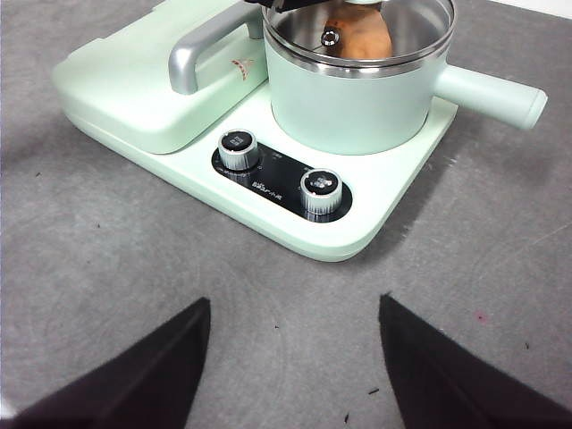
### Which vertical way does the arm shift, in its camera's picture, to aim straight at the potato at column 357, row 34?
Up.

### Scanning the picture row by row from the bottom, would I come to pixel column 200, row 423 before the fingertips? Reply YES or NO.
YES.

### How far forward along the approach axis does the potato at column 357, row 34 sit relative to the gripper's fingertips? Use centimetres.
~26.0cm.

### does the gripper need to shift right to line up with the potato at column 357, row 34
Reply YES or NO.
YES.

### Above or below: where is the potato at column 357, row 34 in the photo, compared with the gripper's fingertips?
Above.

